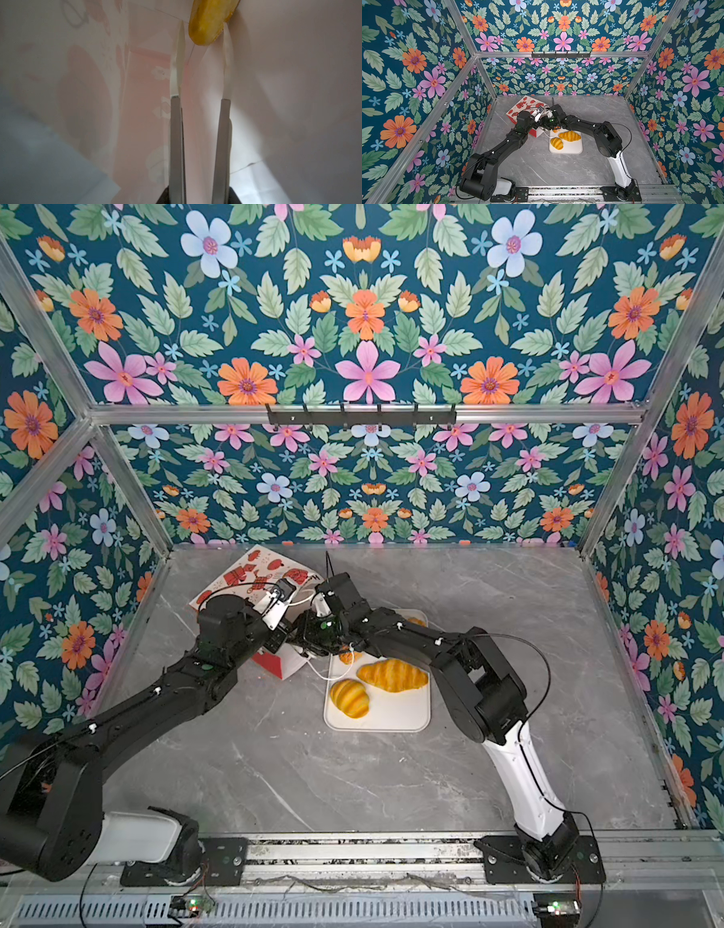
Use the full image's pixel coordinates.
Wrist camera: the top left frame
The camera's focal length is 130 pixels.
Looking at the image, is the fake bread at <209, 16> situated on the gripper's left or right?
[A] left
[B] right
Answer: [B]
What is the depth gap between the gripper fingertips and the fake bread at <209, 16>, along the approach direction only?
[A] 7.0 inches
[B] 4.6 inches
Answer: [B]
